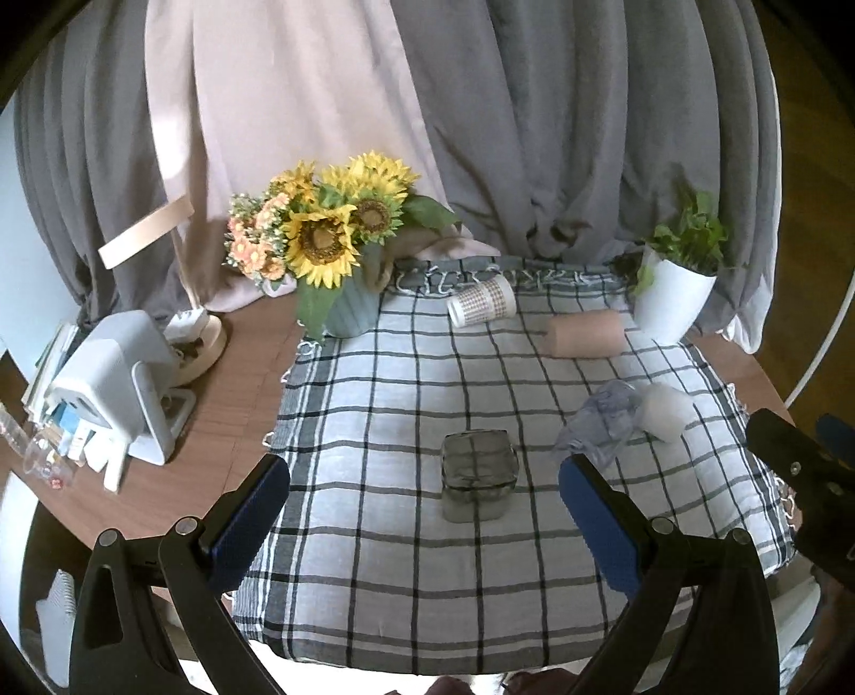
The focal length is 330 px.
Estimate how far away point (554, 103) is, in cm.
37.4
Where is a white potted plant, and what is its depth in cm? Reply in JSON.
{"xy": [684, 259], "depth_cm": 39.5}
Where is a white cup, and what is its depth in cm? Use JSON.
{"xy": [488, 300], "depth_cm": 48.3}
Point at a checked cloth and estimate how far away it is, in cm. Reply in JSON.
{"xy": [360, 575], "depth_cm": 26.2}
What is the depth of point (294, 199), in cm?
31.7
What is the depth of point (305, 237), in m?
0.330
